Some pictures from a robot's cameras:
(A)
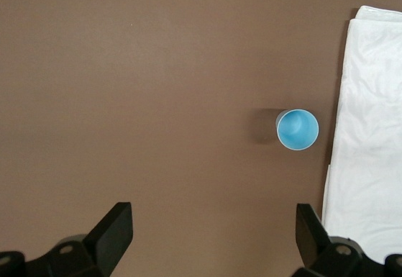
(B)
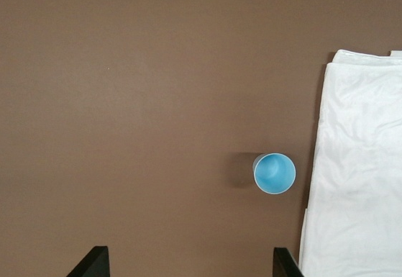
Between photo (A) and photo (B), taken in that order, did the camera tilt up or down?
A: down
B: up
B: up
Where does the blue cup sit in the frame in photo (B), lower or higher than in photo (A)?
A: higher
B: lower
B: lower
